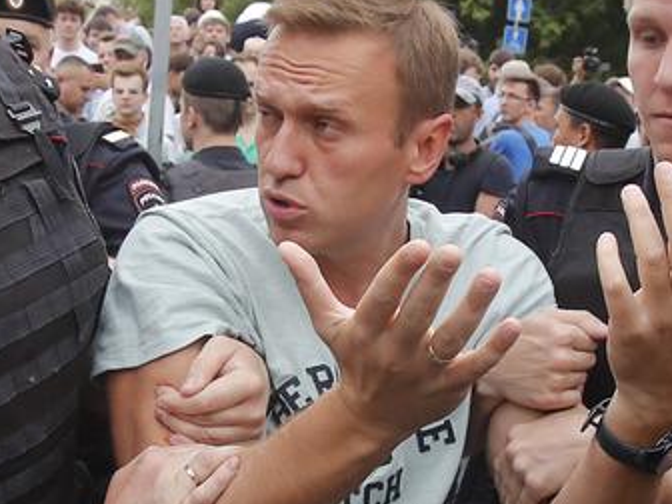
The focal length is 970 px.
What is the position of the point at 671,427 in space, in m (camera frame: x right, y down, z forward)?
(0.47, 0.25, 1.42)

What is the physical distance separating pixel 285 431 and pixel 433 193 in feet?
15.0

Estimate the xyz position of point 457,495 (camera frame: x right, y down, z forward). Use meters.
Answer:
(0.53, 1.06, 4.33)

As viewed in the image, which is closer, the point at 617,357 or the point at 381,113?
the point at 617,357

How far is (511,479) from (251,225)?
622 millimetres

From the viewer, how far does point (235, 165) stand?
442cm

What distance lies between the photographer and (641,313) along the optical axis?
1309 millimetres

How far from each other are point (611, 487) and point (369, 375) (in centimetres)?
47

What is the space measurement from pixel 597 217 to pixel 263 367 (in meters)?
0.86

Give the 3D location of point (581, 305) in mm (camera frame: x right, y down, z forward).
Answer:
(477, 103, 1942)

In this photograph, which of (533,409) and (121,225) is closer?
(533,409)

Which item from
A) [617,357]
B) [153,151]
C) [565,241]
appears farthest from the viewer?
[153,151]

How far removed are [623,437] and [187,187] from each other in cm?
307

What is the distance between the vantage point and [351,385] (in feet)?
4.14

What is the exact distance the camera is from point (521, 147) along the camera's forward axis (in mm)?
7007

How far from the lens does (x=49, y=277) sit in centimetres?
161

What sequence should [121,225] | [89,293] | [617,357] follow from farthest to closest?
1. [121,225]
2. [89,293]
3. [617,357]

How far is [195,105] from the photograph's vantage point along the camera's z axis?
4.58m

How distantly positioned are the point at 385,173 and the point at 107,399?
632mm

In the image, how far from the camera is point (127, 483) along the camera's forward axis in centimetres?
140

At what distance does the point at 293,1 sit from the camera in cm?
171

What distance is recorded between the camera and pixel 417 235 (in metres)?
1.91
